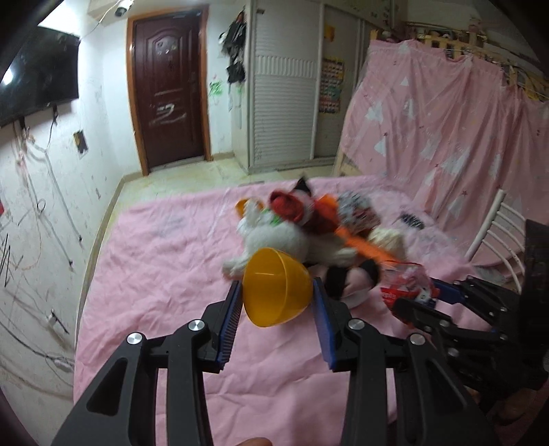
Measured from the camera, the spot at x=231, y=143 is 2.382 meters away.
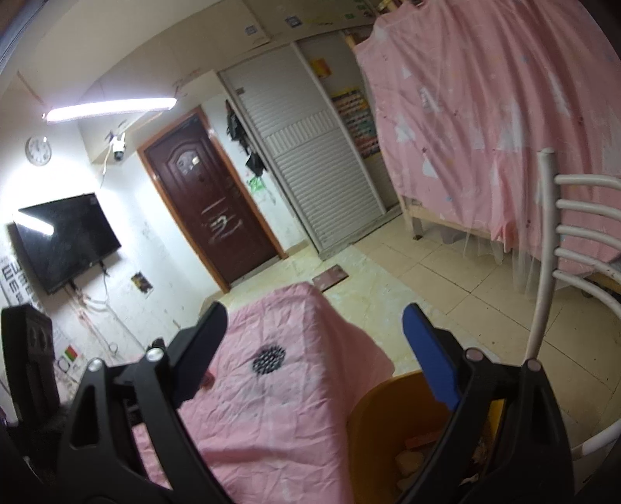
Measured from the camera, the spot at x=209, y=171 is 2.434 meters away.
